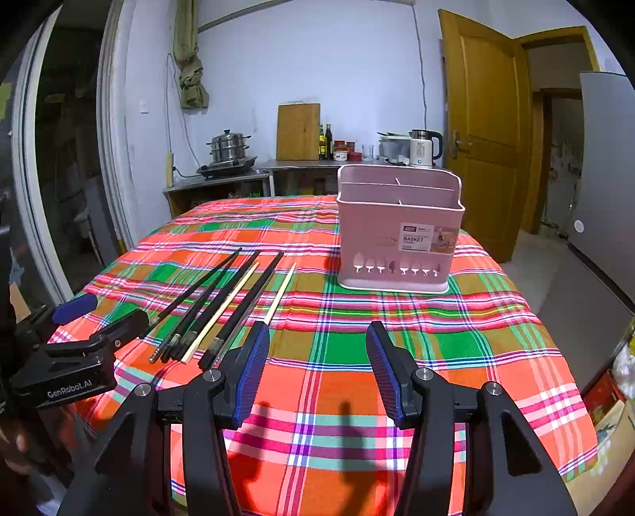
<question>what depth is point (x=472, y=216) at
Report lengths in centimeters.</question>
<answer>146.9 centimeters from the camera.</answer>
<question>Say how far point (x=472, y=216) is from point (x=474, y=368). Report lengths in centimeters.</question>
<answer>I'd say 169.0 centimeters.</answer>
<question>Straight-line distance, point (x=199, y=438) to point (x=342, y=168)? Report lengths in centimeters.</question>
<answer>About 30.5 centimeters.</answer>
